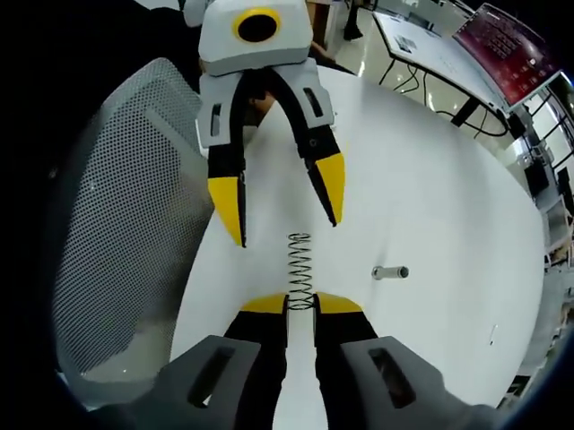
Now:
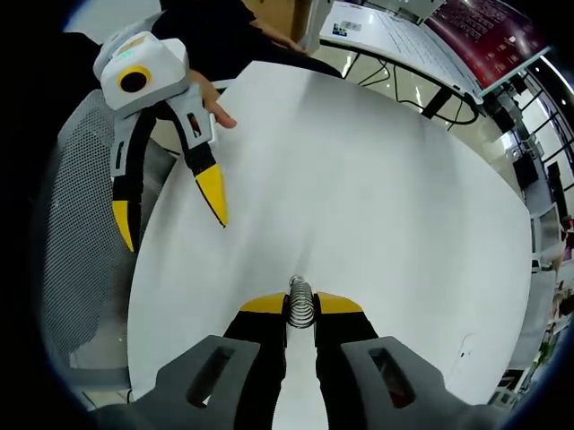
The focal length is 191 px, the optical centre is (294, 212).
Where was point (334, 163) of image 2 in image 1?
[398, 164]
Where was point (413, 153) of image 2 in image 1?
[452, 160]
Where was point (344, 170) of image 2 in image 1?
[407, 171]
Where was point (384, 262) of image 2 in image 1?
[440, 250]
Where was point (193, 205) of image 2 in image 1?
[275, 195]
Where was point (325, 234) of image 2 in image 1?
[399, 225]
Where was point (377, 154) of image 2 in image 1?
[427, 159]
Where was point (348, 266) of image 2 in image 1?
[416, 253]
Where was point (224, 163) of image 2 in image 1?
hidden
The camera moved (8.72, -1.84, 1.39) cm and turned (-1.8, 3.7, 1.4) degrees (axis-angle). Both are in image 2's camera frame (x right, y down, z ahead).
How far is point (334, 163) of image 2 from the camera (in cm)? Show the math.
Match in image 1: (398, 164)
Lens distortion: too large to triangulate
Depth: about 24.7 cm
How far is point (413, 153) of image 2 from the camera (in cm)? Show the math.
Match in image 1: (452, 160)
Lens distortion: too large to triangulate
Depth: about 27.3 cm
